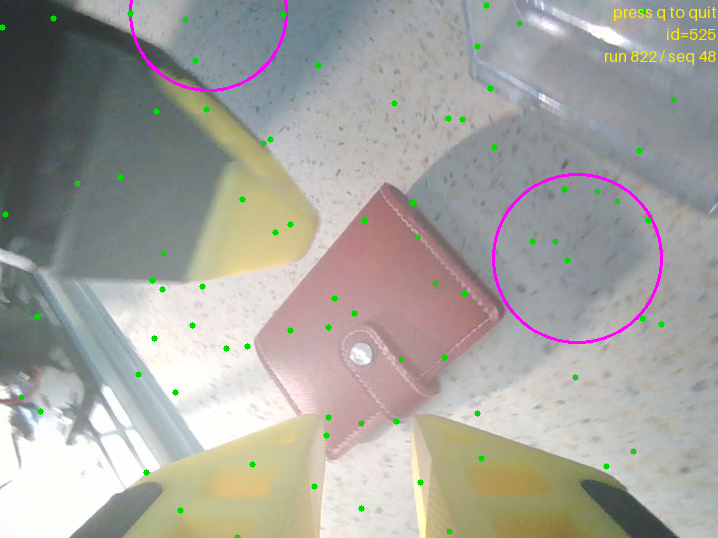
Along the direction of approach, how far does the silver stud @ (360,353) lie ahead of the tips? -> 7.9 cm from the fingertips.
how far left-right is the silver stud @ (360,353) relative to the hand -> Estimate: 0.2 cm left.
